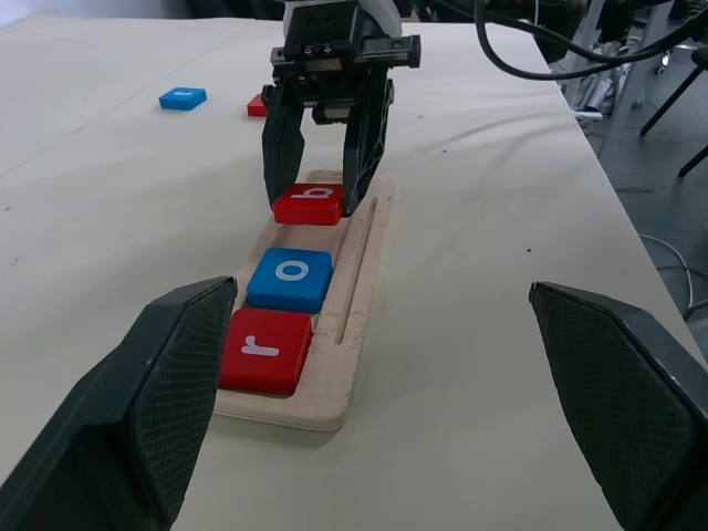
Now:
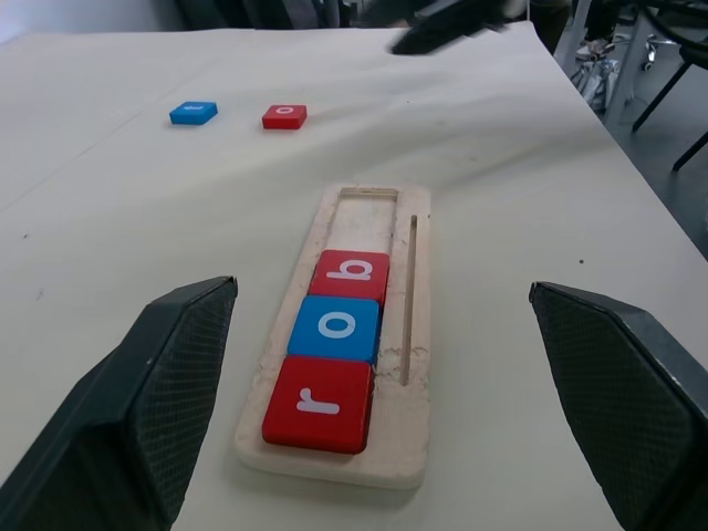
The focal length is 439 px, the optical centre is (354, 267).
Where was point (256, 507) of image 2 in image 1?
hidden
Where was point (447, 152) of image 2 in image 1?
[420, 141]
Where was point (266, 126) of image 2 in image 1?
[250, 113]
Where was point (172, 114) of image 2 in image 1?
[161, 99]
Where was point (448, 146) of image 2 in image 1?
[422, 136]
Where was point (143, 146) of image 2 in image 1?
[134, 128]
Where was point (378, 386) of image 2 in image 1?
[314, 343]
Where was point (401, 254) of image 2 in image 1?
[356, 231]
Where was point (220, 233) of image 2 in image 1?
[195, 209]
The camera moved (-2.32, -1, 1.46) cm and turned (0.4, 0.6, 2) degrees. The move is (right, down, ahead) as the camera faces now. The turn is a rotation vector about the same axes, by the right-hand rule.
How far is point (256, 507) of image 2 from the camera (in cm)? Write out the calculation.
Match in image 1: hidden, so can't triangulate
Estimated depth ≈ 12.3 cm
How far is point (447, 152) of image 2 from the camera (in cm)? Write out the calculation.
Match in image 1: (420, 141)
Lens distortion: small
Without the rotation = (420, 141) rotated by (-0.4, -0.6, -2) degrees = (411, 142)
Disparity in x = 411 − 447 = -36 px
Pixels from centre = 411 − 354 = 57 px
Depth = (focal length × move right − pixels from centre × move ahead) ÷ disparity = (439 × (-2.32) − 57 × 1.46) ÷ (-36) = (-1018.48 − 83.22) ÷ (-36) = -1101.7 ÷ (-36) = 30.6 cm
